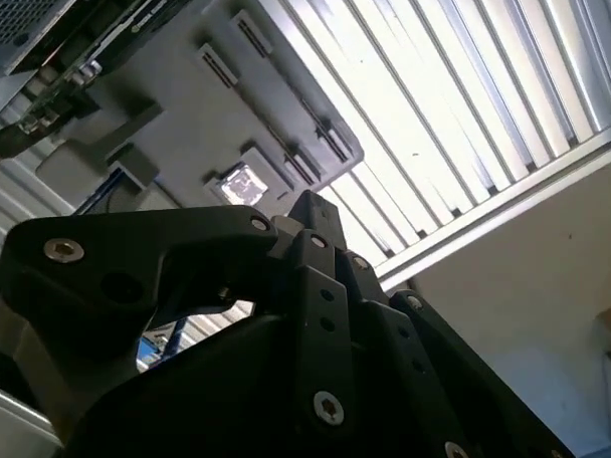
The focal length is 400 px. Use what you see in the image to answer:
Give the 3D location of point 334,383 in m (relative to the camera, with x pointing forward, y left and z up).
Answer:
(0.067, -0.005, -0.026)

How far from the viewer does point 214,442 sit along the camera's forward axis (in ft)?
0.189

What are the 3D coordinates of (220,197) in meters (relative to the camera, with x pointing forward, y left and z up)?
(0.372, 0.080, 0.030)

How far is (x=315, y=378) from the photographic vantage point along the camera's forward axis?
0.067 meters

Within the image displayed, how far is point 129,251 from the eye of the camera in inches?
3.08

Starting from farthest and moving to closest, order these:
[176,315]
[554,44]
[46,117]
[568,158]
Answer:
[568,158]
[554,44]
[46,117]
[176,315]

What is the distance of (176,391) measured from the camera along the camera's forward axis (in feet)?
0.203

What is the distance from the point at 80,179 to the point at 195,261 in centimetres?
16.7

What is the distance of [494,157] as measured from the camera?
0.373 meters

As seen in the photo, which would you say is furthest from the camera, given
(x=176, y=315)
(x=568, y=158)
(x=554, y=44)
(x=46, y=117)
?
(x=568, y=158)

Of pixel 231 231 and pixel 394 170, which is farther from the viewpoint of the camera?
pixel 394 170

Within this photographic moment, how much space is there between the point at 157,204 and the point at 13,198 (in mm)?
160

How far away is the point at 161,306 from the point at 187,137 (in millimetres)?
285

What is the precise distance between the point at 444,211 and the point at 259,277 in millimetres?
331

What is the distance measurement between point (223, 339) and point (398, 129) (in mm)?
318

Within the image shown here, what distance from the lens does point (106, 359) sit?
0.069 metres

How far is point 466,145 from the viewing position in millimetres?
366

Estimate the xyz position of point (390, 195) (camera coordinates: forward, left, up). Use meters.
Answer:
(0.392, -0.084, 0.033)

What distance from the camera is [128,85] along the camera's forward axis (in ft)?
1.071

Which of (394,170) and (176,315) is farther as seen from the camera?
(394,170)

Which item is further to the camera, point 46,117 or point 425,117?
point 425,117

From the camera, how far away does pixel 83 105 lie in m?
0.323

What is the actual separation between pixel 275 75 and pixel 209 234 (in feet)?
0.857
